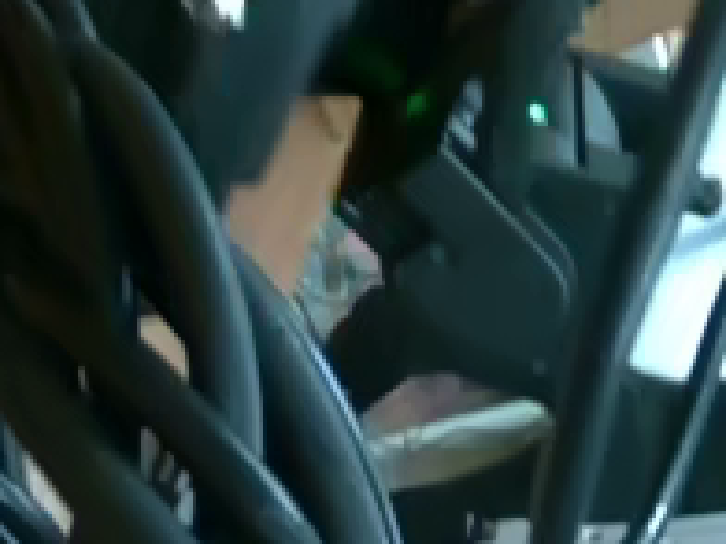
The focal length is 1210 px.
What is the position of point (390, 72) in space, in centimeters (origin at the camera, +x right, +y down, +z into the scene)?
(0.6, -4.5, 27.3)

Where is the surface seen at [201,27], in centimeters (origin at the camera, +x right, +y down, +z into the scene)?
(-2.0, -3.0, 15.1)

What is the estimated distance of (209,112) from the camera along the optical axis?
157 millimetres

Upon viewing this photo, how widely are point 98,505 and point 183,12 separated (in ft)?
0.272

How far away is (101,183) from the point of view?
3.77 inches

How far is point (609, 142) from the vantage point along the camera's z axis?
0.917ft

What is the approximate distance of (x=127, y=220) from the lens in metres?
0.095

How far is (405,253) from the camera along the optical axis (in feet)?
0.894

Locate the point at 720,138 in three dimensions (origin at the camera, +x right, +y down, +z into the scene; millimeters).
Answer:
(88, -33, 292)

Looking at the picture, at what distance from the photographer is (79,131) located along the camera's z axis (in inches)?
3.84

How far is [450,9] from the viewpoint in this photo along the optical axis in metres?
0.269

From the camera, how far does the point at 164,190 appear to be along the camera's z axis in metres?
0.094

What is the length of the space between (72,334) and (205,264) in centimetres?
1.1

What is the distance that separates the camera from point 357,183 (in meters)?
0.273
